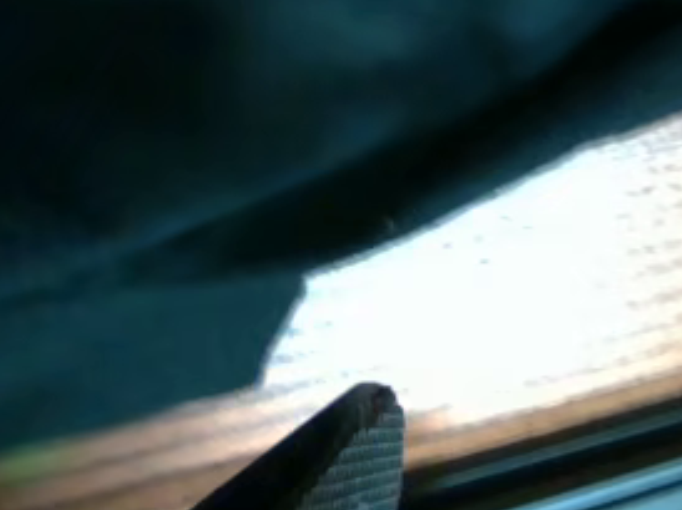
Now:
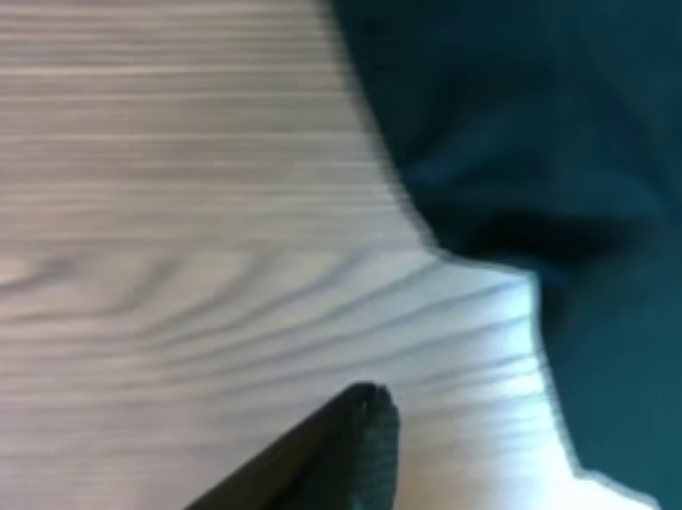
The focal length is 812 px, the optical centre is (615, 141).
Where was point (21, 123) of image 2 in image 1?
out of view
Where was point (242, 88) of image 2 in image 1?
out of view
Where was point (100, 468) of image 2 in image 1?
out of view
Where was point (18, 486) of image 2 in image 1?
out of view
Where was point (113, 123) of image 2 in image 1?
out of view
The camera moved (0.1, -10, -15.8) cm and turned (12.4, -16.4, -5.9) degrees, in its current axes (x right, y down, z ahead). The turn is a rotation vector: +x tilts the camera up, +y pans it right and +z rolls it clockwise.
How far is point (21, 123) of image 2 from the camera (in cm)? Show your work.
Same point in image 1: out of view, so can't triangulate
Estimated depth ≈ 24.2 cm
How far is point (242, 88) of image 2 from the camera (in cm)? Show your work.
Same point in image 1: out of view, so can't triangulate
Estimated depth ≈ 24.1 cm
